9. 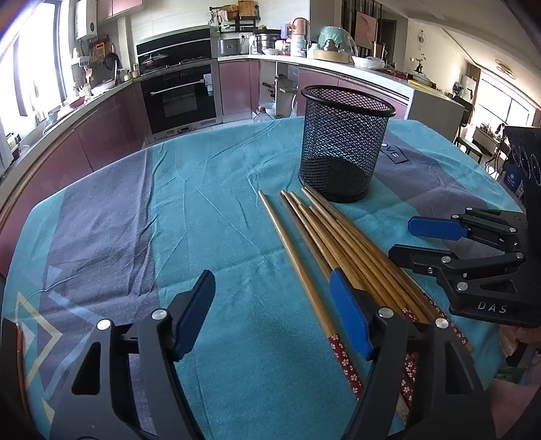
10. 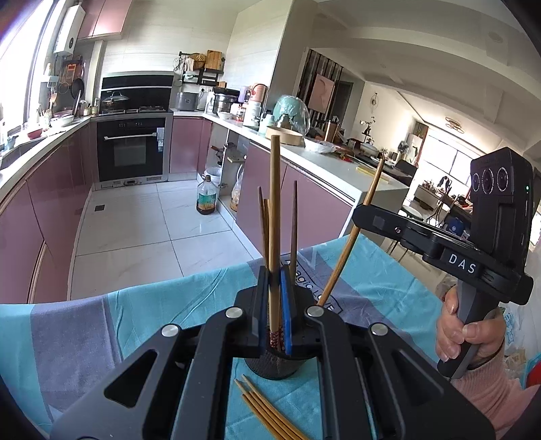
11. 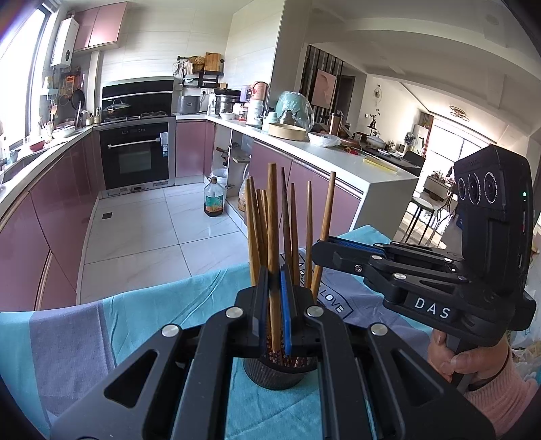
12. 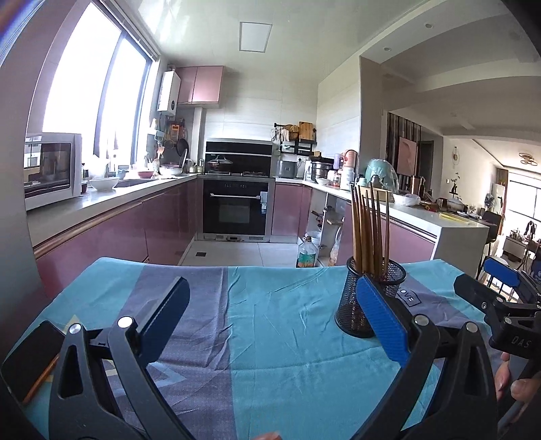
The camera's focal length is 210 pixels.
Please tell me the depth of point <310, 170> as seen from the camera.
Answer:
The estimated depth of point <310, 170> from the camera is 218.8 cm.
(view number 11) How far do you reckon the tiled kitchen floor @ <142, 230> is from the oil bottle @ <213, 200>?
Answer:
Measured point to point, the tiled kitchen floor @ <142, 230> and the oil bottle @ <213, 200> are 62.3 cm apart.
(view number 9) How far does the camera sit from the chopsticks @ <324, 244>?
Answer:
The range from the camera to the chopsticks @ <324, 244> is 13.6 cm.
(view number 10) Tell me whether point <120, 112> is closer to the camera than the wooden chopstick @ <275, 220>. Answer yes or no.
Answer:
No.
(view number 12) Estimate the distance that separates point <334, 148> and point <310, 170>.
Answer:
The straight-line distance between point <334, 148> and point <310, 170> is 37.1 cm.
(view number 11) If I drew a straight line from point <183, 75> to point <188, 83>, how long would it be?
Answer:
From point <183, 75> to point <188, 83> it is 11.4 cm.
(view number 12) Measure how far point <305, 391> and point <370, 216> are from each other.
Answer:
The vector from point <305, 391> to point <370, 216> has a length of 26.4 cm.
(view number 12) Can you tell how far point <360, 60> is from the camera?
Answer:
Along the camera's viewing axis, point <360, 60> is 142.0 cm out.
